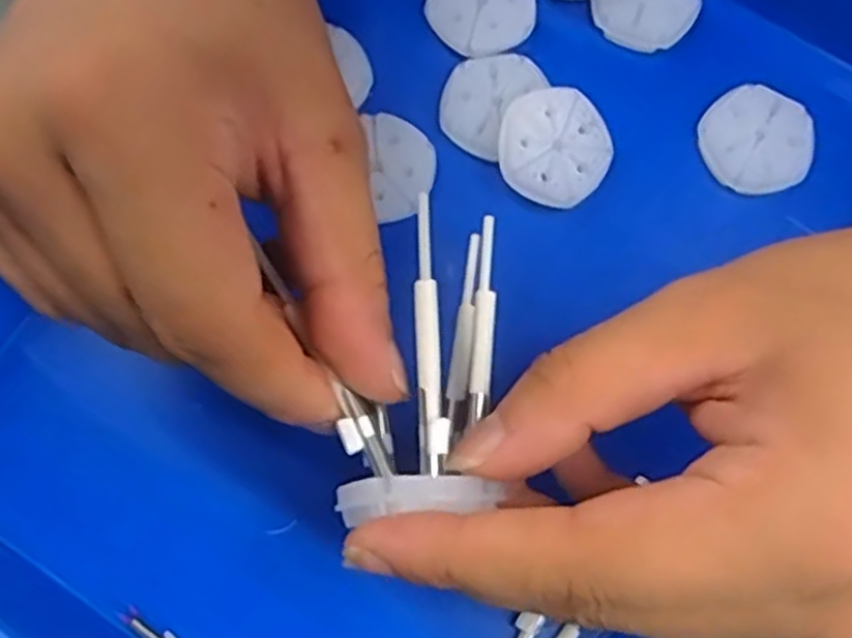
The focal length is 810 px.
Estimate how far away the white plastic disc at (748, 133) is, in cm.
27.7
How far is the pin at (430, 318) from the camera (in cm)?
18.0
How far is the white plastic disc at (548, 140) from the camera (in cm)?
26.9
